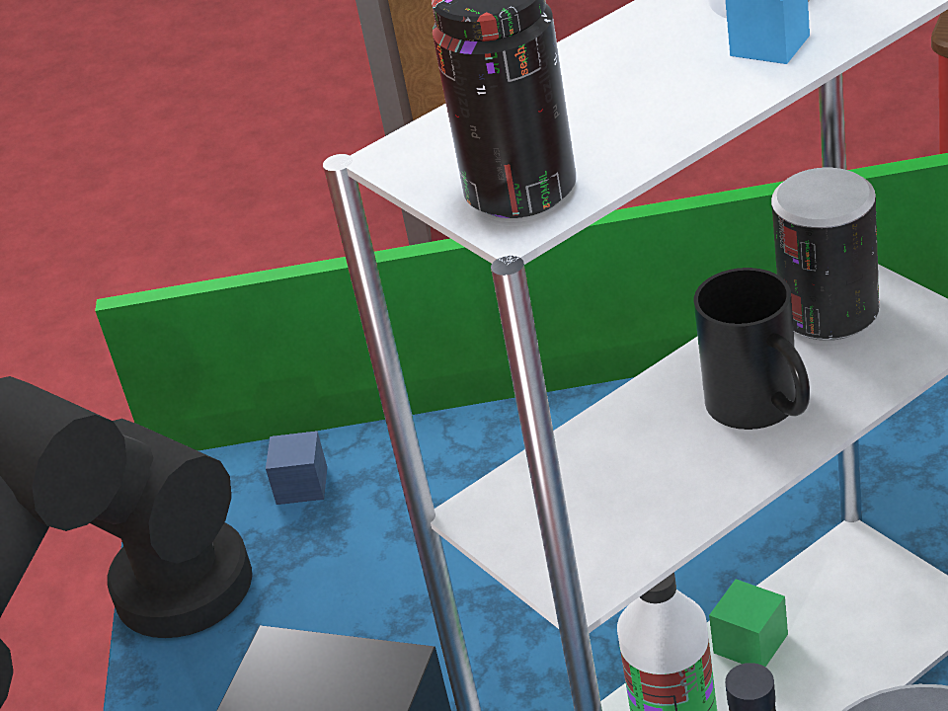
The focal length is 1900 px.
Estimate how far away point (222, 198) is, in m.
3.977
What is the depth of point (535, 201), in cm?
106.3
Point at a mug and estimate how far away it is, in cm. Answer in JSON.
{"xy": [749, 355], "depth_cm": 130.9}
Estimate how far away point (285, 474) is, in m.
1.804
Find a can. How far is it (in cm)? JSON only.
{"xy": [828, 251], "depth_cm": 135.9}
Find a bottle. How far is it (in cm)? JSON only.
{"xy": [667, 652], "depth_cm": 143.0}
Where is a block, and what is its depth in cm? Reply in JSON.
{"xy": [296, 467], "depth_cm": 179.9}
